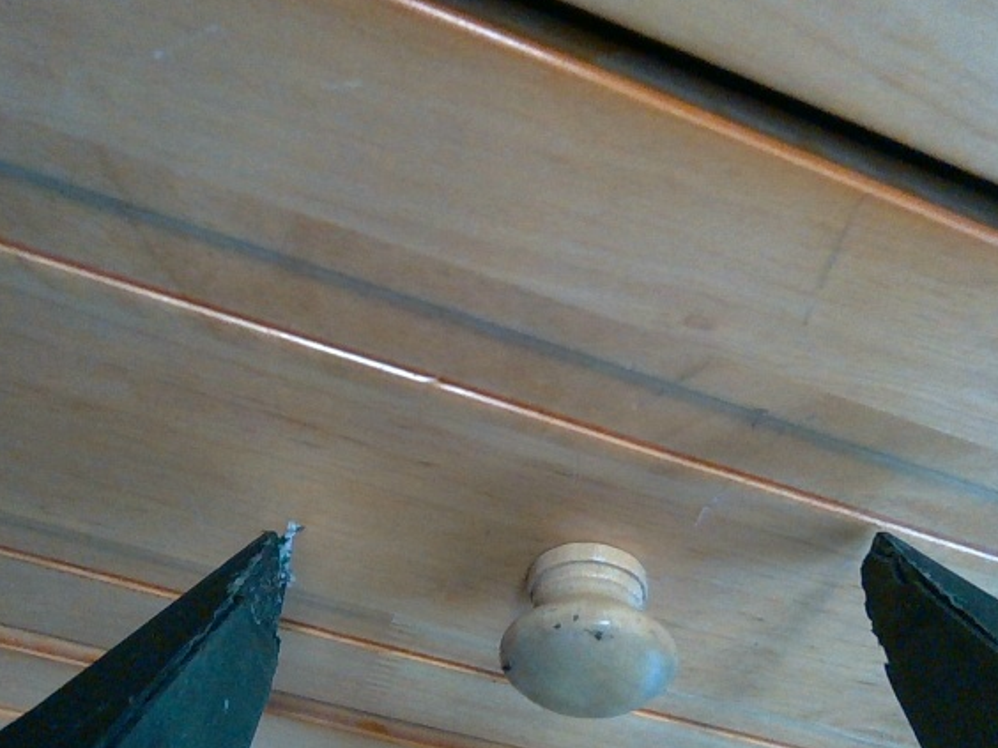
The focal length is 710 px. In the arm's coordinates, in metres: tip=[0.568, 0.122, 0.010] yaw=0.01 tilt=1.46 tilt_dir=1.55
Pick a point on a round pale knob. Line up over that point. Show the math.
Round pale knob: at (584, 653)
Spot straight below the gripper: (560, 550)
Gap right in the picture ≈ 0.006 m
Gap up in the picture ≈ -0.011 m
Picture right, in the arm's axes = (cos(yaw), sin(yaw)) = (cos(0.01), sin(0.01)) = (1.000, 0.010)
Picture up, in the arm's axes = (-sin(yaw), cos(yaw)) = (-0.010, 1.000)
Move = gap right × picture right + gap up × picture up = 0.006 × (1.000, 0.010) + (-0.011) × (-0.010, 1.000) = (0.006, -0.011) m
New position = tip + move = (0.568, 0.122) + (0.006, -0.011) = (0.574, 0.111) m
Length of the move = √(0.006² + (-0.011)²) = 0.013 m
Lined up before the move (within 0.02 m)? 0.013 < 0.02, so yes
